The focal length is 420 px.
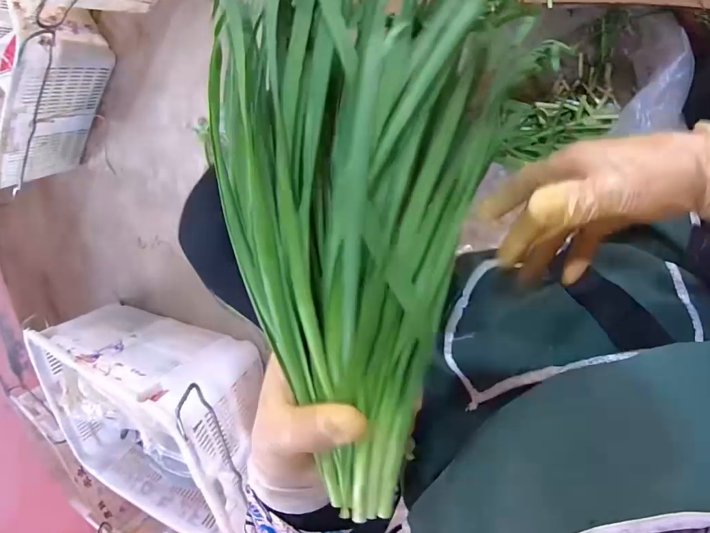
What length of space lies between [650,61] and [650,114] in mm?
147

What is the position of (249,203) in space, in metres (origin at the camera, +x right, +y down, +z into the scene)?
(-0.057, -0.031, 0.221)

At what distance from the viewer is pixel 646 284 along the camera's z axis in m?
0.27

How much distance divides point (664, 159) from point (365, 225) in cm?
16.0

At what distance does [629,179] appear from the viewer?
179mm

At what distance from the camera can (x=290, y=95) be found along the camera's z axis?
0.21 metres

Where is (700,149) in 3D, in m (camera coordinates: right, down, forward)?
(0.181, -0.058, 0.162)

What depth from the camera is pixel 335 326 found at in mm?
203

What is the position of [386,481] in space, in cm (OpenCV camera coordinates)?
(1.0, 11.5, 20.6)

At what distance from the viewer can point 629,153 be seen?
18.6 centimetres

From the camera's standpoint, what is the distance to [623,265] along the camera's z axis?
290mm

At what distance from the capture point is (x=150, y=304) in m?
1.05

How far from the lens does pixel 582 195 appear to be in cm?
17.9

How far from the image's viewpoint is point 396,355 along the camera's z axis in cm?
20.3
